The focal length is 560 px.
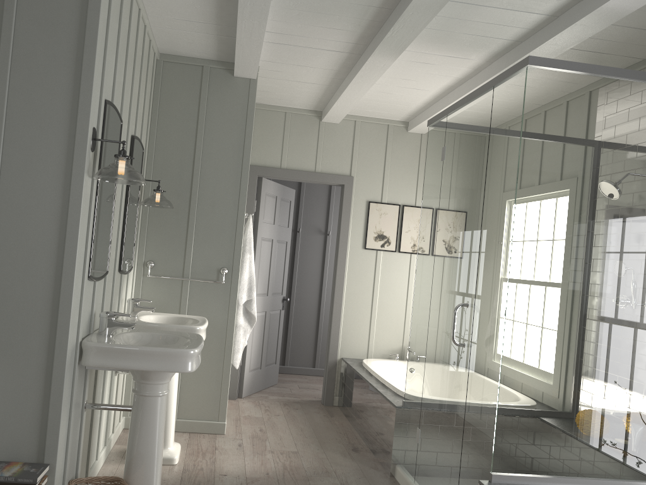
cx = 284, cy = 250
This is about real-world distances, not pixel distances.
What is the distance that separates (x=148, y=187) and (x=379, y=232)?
2.30 metres

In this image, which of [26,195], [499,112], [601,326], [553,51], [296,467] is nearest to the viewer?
[26,195]

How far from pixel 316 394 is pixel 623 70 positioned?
4.10m

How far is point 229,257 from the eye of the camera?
165 inches

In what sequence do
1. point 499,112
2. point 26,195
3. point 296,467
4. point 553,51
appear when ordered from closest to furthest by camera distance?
1. point 26,195
2. point 499,112
3. point 553,51
4. point 296,467

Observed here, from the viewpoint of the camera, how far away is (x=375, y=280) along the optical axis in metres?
5.36

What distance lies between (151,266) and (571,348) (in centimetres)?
280

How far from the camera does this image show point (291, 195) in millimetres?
5950

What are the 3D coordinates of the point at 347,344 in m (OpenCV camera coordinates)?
(0.61, 0.89, 5.34)

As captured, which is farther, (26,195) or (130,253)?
(130,253)

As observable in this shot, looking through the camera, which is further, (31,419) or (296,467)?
(296,467)

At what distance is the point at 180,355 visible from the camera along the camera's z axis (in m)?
2.58

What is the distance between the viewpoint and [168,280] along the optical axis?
415cm

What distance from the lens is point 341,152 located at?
533 cm

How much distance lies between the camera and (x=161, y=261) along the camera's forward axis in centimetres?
414

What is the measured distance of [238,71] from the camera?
408 centimetres

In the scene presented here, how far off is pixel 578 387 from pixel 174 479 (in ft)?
7.36

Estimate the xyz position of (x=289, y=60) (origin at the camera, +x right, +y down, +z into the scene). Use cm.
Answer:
(4, -138, 402)

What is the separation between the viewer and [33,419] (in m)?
2.35

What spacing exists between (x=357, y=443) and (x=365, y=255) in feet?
5.92

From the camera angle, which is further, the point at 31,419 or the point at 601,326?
the point at 601,326

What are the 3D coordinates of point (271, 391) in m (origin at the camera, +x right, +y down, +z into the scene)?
(-0.13, 1.42, 5.67)

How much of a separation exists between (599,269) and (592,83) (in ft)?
2.78
